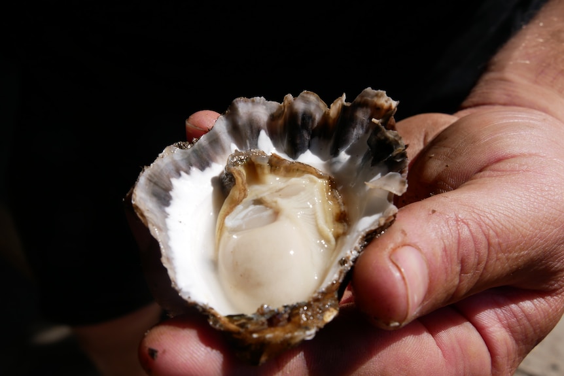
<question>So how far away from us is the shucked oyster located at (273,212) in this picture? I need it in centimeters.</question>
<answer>Around 17 cm.</answer>
